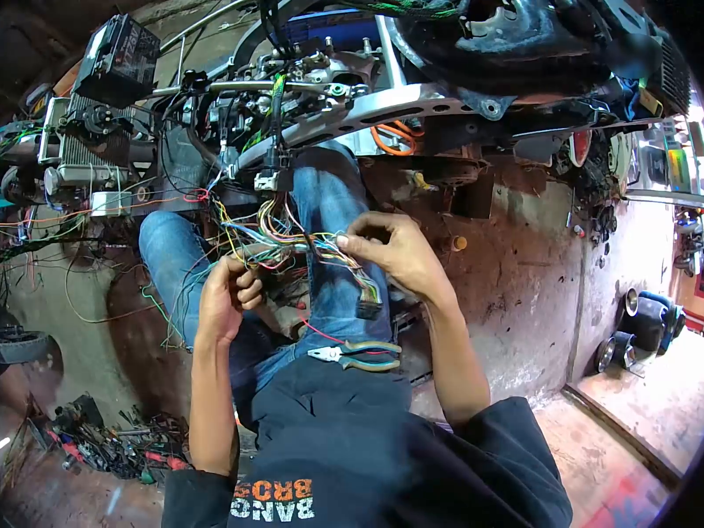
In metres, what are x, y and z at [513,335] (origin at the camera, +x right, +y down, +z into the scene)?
(0.785, 0.336, 1.101)

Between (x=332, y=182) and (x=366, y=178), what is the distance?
455 mm

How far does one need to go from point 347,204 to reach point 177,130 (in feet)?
1.699

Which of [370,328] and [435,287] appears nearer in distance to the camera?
[435,287]

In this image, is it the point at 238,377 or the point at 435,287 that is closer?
the point at 435,287

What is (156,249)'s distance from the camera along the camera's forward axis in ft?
1.133

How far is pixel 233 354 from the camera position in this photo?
0.441 m

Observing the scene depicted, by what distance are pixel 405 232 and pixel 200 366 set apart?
1.061 ft

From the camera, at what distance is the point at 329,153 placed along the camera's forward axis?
1.287 ft

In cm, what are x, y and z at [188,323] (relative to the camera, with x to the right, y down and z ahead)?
(-26.9, 10.0, 38.2)

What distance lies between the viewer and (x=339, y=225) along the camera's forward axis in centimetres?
39.3

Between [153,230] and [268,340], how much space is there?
297 millimetres

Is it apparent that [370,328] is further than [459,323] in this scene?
Yes

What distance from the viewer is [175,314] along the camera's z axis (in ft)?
1.203

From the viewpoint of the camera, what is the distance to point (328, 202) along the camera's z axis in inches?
15.11

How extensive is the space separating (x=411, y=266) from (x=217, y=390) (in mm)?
316

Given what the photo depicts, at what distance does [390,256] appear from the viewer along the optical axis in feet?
1.019

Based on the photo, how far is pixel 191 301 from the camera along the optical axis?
0.379 meters

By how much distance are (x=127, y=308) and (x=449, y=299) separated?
1090mm

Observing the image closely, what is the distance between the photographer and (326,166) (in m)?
0.402

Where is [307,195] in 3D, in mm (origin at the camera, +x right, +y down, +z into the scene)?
(-65, -101, 384)
